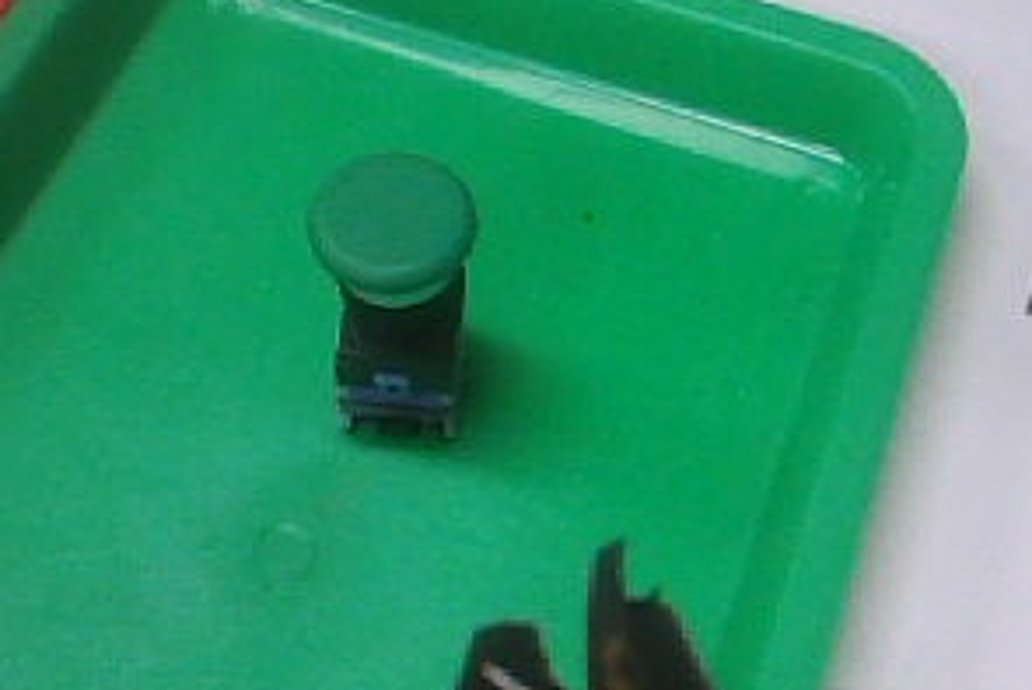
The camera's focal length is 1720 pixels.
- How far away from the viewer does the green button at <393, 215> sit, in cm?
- 38.4 cm from the camera.
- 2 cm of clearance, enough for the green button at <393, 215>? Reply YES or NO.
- NO
